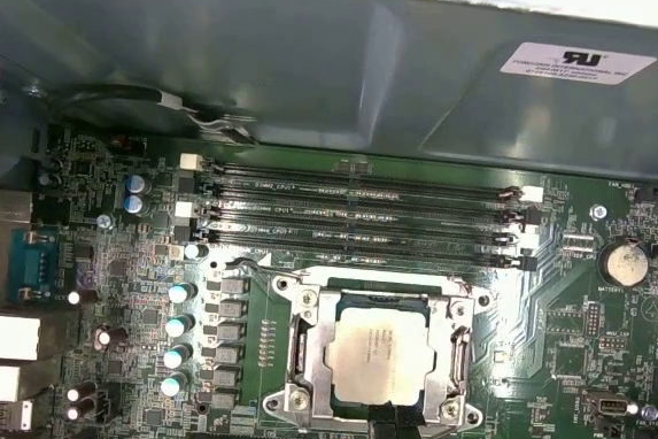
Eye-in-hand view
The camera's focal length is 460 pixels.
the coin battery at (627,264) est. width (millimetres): 24
